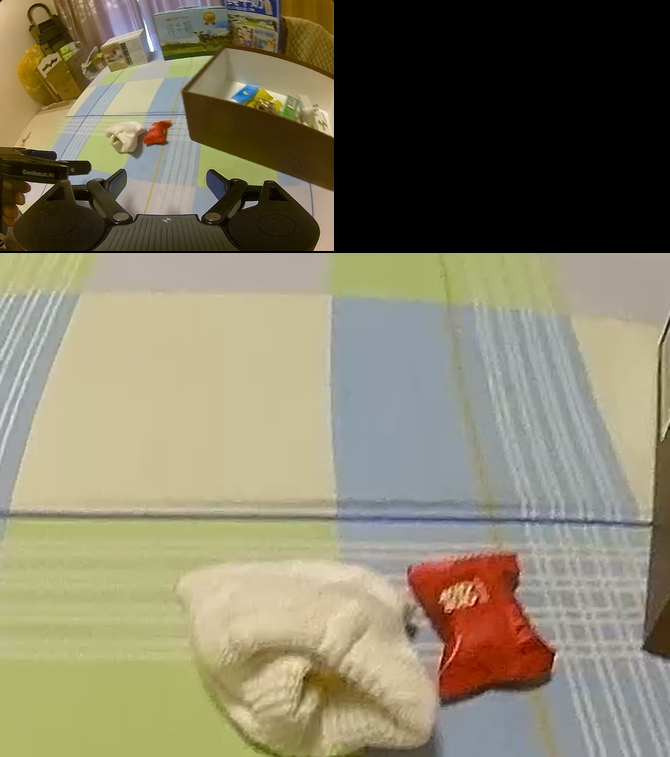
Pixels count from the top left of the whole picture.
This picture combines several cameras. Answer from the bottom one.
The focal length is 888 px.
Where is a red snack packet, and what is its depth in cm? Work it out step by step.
Location: (480, 623)
Endpoints: (463, 555), (502, 690)
Apparent span = sqrt((502 - 463)**2 + (690 - 555)**2) = 141 px
Real span ~ 5.7 cm
Distance = focal length * real span / apparent span = 888 * 5.7 / 141 = 35.9 cm
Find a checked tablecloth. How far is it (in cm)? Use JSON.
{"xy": [178, 400], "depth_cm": 41.3}
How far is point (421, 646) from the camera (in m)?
0.350
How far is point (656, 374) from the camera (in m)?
0.489
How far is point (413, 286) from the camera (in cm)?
50.2
